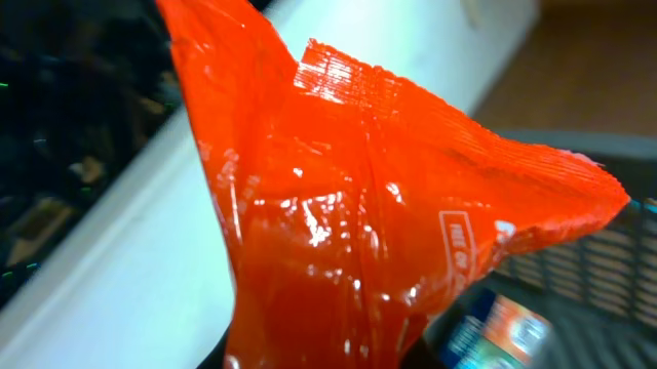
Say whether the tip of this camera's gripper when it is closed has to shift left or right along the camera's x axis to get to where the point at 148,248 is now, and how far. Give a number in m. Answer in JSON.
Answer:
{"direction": "left", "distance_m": 0.218}

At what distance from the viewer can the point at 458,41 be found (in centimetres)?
59.6

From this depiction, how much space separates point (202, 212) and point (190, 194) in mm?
29

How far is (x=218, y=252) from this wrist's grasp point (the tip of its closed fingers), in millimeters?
382

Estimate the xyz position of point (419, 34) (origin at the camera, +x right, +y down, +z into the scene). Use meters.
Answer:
(0.146, -0.246, 0.541)

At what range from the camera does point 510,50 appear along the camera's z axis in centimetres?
69.4

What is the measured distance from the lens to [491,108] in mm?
649

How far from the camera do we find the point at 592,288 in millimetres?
336

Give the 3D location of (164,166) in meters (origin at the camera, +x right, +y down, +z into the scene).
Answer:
(-0.196, -0.022, 0.396)

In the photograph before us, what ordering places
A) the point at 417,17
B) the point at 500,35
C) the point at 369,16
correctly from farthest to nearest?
1. the point at 500,35
2. the point at 417,17
3. the point at 369,16

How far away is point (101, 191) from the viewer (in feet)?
1.388

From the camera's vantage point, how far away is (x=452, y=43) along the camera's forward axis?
58.9cm

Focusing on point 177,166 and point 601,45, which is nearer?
point 177,166

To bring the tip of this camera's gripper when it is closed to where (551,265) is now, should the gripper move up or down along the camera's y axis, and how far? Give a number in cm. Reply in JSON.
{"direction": "down", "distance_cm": 5.2}

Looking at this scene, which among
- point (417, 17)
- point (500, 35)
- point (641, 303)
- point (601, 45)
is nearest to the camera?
point (641, 303)

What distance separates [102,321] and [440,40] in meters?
0.644

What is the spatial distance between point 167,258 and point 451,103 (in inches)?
21.27

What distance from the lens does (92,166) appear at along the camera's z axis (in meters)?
0.416

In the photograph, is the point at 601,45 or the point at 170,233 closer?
the point at 170,233

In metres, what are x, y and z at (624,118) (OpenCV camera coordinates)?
(0.439, -0.099, 0.490)

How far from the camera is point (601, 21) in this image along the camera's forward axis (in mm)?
617

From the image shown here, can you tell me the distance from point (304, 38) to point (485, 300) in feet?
1.287

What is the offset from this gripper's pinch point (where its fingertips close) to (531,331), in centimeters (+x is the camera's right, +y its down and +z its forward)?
(21.2, 12.0, 25.0)

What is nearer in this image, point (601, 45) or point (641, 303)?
point (641, 303)

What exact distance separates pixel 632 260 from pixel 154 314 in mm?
507

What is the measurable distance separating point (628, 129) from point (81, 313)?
2.501 feet

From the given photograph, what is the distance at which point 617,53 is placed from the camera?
0.558 m
